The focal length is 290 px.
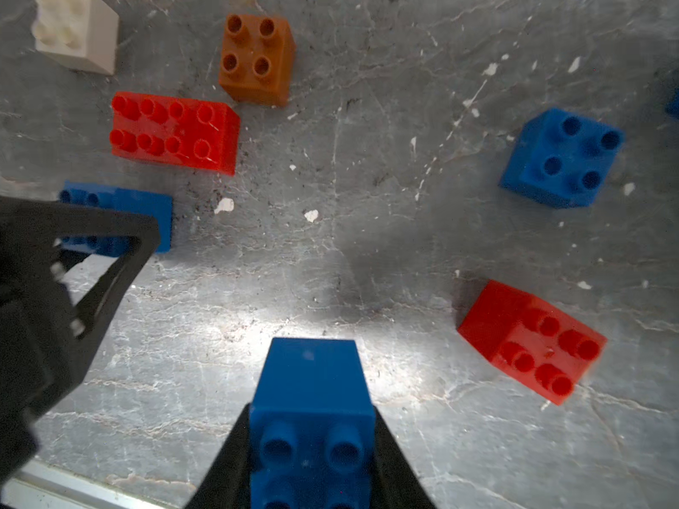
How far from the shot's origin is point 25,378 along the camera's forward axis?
0.071m

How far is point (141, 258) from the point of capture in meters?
0.134

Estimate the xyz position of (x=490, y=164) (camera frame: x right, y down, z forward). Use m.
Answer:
(0.076, -0.043, 0.154)

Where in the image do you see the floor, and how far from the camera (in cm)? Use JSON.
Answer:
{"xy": [228, 286], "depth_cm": 16.7}

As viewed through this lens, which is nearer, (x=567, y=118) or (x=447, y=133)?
(x=567, y=118)

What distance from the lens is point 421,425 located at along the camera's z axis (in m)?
0.168

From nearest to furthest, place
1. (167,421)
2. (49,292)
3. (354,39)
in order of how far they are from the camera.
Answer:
(49,292) < (354,39) < (167,421)

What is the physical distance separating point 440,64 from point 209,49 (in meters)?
0.127

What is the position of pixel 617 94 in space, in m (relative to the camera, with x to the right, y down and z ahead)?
(0.131, -0.071, 0.150)

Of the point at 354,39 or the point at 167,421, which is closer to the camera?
the point at 354,39

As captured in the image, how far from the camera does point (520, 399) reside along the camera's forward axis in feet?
0.540

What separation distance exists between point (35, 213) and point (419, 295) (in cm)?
16.2

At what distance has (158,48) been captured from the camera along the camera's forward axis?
15.8 centimetres

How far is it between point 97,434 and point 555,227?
0.996 feet

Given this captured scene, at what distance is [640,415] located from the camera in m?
0.162

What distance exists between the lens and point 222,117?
5.54 inches

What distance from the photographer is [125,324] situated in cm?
17.2

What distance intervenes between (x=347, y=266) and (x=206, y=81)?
128 mm
